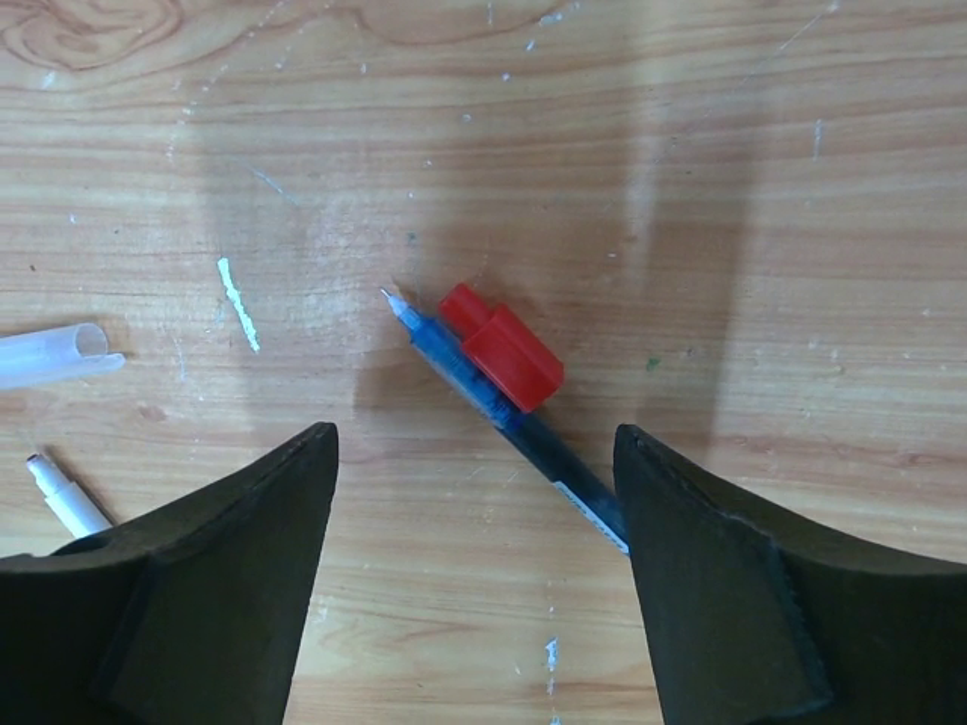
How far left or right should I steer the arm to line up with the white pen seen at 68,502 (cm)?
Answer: About 12 cm left, I think.
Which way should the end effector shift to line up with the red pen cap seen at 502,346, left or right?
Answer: For the red pen cap seen at 502,346, it's right.
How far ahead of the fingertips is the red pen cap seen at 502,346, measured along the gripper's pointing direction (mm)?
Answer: Close to 10 mm.
